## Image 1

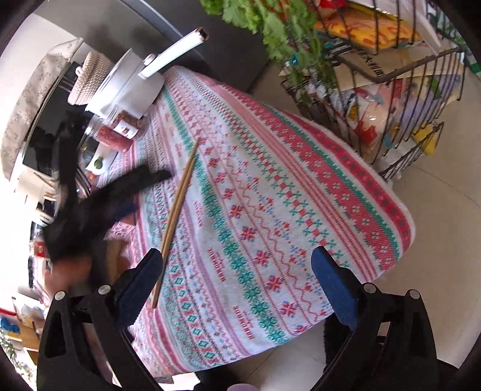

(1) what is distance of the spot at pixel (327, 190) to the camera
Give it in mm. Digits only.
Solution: 157
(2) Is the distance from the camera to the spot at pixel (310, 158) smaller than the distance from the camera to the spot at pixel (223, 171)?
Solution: yes
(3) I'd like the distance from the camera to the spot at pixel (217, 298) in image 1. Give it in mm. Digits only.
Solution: 181
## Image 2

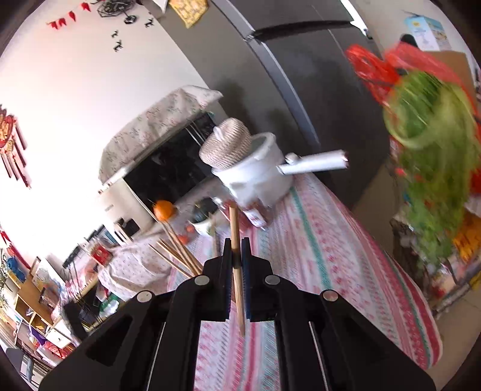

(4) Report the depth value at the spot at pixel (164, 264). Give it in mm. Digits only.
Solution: 819
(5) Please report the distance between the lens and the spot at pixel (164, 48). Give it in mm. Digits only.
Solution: 779
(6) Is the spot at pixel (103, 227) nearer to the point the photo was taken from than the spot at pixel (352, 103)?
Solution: no
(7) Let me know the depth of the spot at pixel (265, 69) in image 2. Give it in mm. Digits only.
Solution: 504
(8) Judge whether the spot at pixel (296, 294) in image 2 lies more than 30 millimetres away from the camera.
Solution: yes
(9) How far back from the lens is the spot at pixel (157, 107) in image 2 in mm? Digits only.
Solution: 617
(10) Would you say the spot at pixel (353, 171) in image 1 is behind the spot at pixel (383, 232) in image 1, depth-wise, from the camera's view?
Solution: yes
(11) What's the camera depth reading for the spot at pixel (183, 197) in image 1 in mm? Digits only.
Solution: 264
